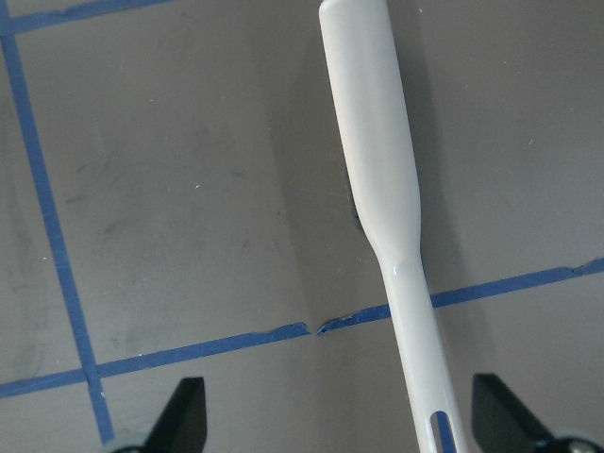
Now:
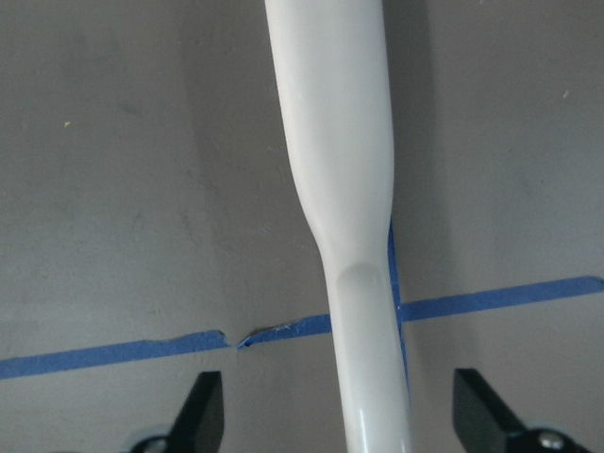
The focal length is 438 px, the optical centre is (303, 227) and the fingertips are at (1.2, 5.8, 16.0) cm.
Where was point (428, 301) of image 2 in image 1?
[449, 292]
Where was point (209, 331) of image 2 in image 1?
[296, 323]
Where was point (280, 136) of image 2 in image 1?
[340, 184]
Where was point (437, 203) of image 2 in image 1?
[449, 222]
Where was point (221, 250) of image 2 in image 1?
[302, 265]
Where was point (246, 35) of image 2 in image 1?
[313, 120]
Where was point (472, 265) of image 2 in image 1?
[477, 264]
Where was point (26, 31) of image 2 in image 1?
[170, 128]
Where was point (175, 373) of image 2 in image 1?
[272, 356]
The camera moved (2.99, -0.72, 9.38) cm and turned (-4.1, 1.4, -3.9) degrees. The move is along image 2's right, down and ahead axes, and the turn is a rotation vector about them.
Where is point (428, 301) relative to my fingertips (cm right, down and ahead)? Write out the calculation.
Match in image 1: (449, 292)
Lens distortion: small
With the camera's turn undone = (449, 292) rotated by (4.1, -1.4, 3.9) degrees = (432, 269)
Disparity in y = 269 - 301 = -32 px
Pixels from centre = 269 - 227 = 42 px
Depth = (focal length · move down - pixels from centre · move ahead) / disparity = (438 · (-0.72) - 42 · 9.38) / (-32) = (-315.36 - 393.96) / (-32) = -709.32 / (-32) = 22.2 cm
Right of the camera = (x - centre x) · depth / focal length = (428 - 303) · 22.2 / 438 = 6.3 cm
Down from the camera = (y - centre y) · depth / focal length = (301 - 227) · 22.2 / 438 = 3.8 cm
Offset = (right, down, depth) - fingertips = (6.3, 3.8, 22.2) - (1.2, 5.8, 16.0) = (5.1, -2.0, 6.2) cm
Would closing now pinch that exact spot? no
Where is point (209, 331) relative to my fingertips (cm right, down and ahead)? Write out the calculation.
Match in image 1: (296, 323)
Lens distortion: small
With the camera's turn undone = (296, 323) rotated by (4.1, -1.4, 3.9) degrees = (280, 290)
Disparity in x = 280 - 209 = 71 px
Pixels from centre = 280 - 303 = -23 px
Depth = (focal length · move right - pixels from centre · move ahead) / disparity = (438 · 2.99 - (-23) · 9.38) / 71 = (1309.62 - (-215.74)) / 71 = 1525.36 / 71 = 21.5 cm
Right of the camera = (x - centre x) · depth / focal length = (209 - 303) · 21.5 / 438 = -4.6 cm
Down from the camera = (y - centre y) · depth / focal length = (331 - 227) · 21.5 / 438 = 5.1 cm
Offset = (right, down, depth) - fingertips = (-4.6, 5.1, 21.5) - (1.2, 5.8, 16.0) = (-5.8, -0.7, 5.5) cm
Would closing now pinch that exact spot? no
